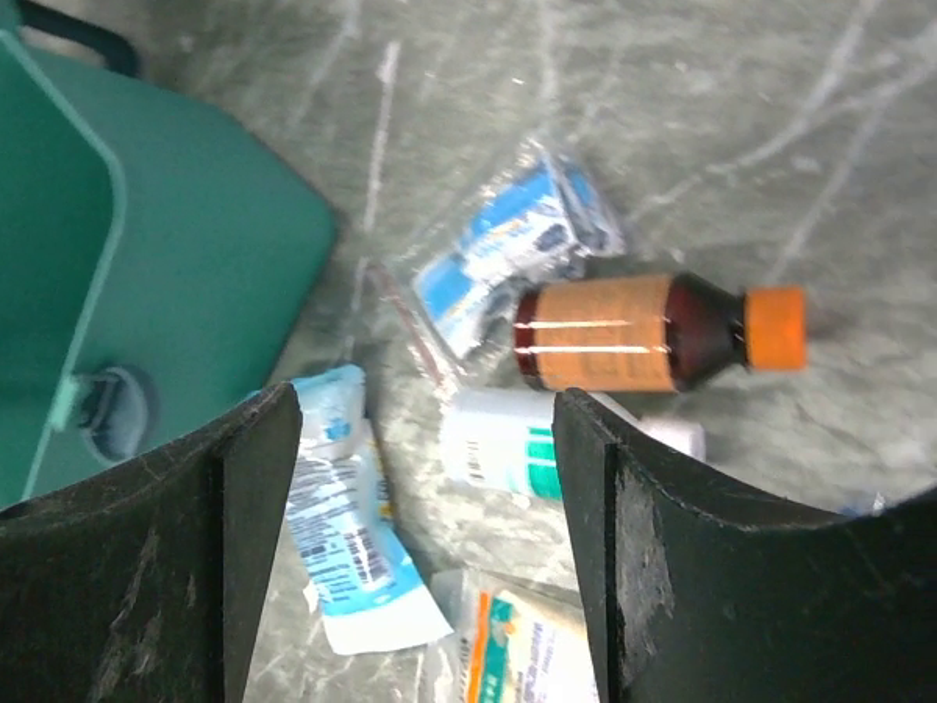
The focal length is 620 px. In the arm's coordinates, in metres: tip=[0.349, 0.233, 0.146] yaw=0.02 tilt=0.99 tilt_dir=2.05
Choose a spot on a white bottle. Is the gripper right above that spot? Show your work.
White bottle: at (497, 446)
Going straight down, the gripper lands at: (578, 364)
Offset right in the image ≈ -0.033 m
Offset up in the image ≈ -0.033 m
Image right, in the arm's axes = (cos(yaw), sin(yaw)) = (cos(0.02), sin(0.02)) = (1.000, 0.020)
Image up, in the arm's axes = (-sin(yaw), cos(yaw)) = (-0.020, 1.000)
Move = offset right × image right + offset up × image up = -0.033 × (1.000, 0.020) + (-0.033) × (-0.020, 1.000) = (-0.032, -0.034) m
Target = tip + move = (0.349, 0.233) + (-0.032, -0.034) = (0.317, 0.199) m
Distance to move = √((-0.032)² + (-0.034)²) = 0.047 m
Lined up (within 0.02 m)? 0.047 ≥ 0.02, so no
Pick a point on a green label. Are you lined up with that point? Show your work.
Green label: at (542, 475)
Going straight down, the gripper lands at: (578, 364)
Offset right in the image ≈ -0.014 m
Offset up in the image ≈ -0.043 m
Image right, in the arm's axes = (cos(yaw), sin(yaw)) = (cos(0.02), sin(0.02)) = (1.000, 0.020)
Image up, in the arm's axes = (-sin(yaw), cos(yaw)) = (-0.020, 1.000)
Move = offset right × image right + offset up × image up = -0.014 × (1.000, 0.020) + (-0.043) × (-0.020, 1.000) = (-0.013, -0.043) m
Target = tip + move = (0.349, 0.233) + (-0.013, -0.043) = (0.336, 0.190) m
Distance to move = √((-0.013)² + (-0.043)²) = 0.045 m
Lined up (within 0.02 m)? 0.045 ≥ 0.02, so no
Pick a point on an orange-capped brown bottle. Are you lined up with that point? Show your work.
Orange-capped brown bottle: at (647, 335)
Going straight down, the gripper lands at: (578, 364)
Offset right in the image ≈ 0.025 m
Offset up in the image ≈ 0.011 m
Image right, in the arm's axes = (cos(yaw), sin(yaw)) = (cos(0.02), sin(0.02)) = (1.000, 0.020)
Image up, in the arm's axes = (-sin(yaw), cos(yaw)) = (-0.020, 1.000)
Move = offset right × image right + offset up × image up = 0.025 × (1.000, 0.020) + 0.011 × (-0.020, 1.000) = (0.025, 0.011) m
Target = tip + move = (0.349, 0.233) + (0.025, 0.011) = (0.374, 0.244) m
Distance to move = √(0.025² + 0.011²) = 0.027 m
Lined up (within 0.02 m)? 0.027 ≥ 0.02, so no
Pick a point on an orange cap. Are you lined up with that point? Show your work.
Orange cap: at (775, 311)
Going straight down, the gripper lands at: (578, 364)
Offset right in the image ≈ 0.063 m
Offset up in the image ≈ 0.021 m
Image right, in the arm's axes = (cos(yaw), sin(yaw)) = (cos(0.02), sin(0.02)) = (1.000, 0.020)
Image up, in the arm's axes = (-sin(yaw), cos(yaw)) = (-0.020, 1.000)
Move = offset right × image right + offset up × image up = 0.063 × (1.000, 0.020) + 0.021 × (-0.020, 1.000) = (0.063, 0.022) m
Target = tip + move = (0.349, 0.233) + (0.063, 0.022) = (0.412, 0.255) m
Distance to move = √(0.063² + 0.022²) = 0.067 m
Lined up (within 0.02 m)? 0.067 ≥ 0.02, so no
